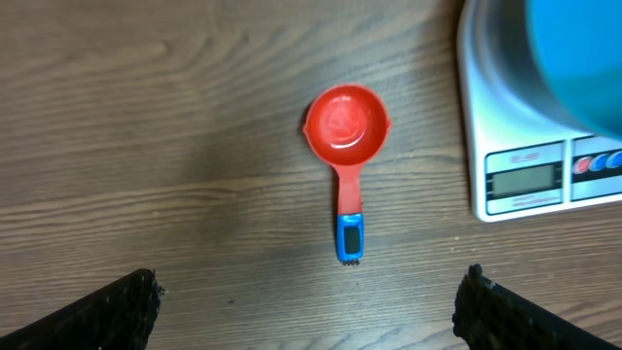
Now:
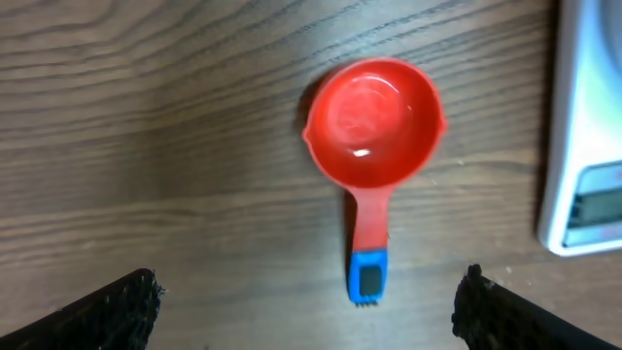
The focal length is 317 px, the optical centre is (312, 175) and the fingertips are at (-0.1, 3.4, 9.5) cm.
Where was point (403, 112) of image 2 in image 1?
[365, 116]
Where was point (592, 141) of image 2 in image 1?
[490, 134]
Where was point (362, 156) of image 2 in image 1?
[342, 147]
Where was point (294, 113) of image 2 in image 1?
[298, 123]
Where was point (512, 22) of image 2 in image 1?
[432, 67]
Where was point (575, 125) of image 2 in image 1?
[477, 123]
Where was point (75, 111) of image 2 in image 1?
[162, 121]
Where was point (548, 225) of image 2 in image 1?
[475, 199]
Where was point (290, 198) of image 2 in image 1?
[295, 181]
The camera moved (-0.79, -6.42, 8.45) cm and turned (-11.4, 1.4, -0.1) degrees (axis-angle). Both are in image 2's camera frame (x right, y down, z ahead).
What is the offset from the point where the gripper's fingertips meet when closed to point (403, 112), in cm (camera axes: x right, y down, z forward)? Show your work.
In image 1: (365, 116)
Lens distortion: small
With the camera's turn undone = (365, 116) rotated by (11.4, -1.4, 0.1) degrees = (360, 48)
Disparity in y = 48 − 112 = -64 px
Pixels from centre = 48 − 175 = -127 px
Depth = (focal length × move down − pixels from centre × move ahead) ÷ disparity = (317 × (-6.42) − (-127) × 8.45) ÷ (-64) = (-2035.14 − (-1073.15)) ÷ (-64) = -961.99 ÷ (-64) = 15.0 cm
Right of the camera = (x − centre x) × depth ÷ focal length = (403 − 312) × 15.0 ÷ 317 = 4.3 cm
Down from the camera = (y − centre y) × depth ÷ focal length = (112 − 175) × 15.0 ÷ 317 = -3.0 cm
From the fingertips = (right, down, depth) − fingertips = (4.3, -3.0, 15.0) − (-0.1, 3.4, 9.5) = (4.4, -6.4, 5.5) cm
If I closed now, would that point be between the fingertips? no
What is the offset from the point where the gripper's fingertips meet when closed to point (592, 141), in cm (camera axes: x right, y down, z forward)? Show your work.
In image 1: (490, 134)
Lens distortion: small
With the camera's turn undone = (490, 134) rotated by (11.4, -1.4, 0.1) degrees = (488, 69)
Disparity in x = 488 − 592 = -104 px
Pixels from centre = 488 − 312 = 176 px
Depth = (focal length × move right − pixels from centre × move ahead) ÷ disparity = (317 × (-0.79) − 176 × 8.45) ÷ (-104) = (-250.43 − 1487.2) ÷ (-104) = -1737.63 ÷ (-104) = 16.7 cm
Right of the camera ≈ 15.0 cm
Down from the camera ≈ -1.8 cm
From the fingertips = (right, down, depth) − fingertips = (15.0, -1.8, 16.7) − (-0.1, 3.4, 9.5) = (15.1, -5.2, 7.2) cm
If I closed now, would that point be between the fingertips? no
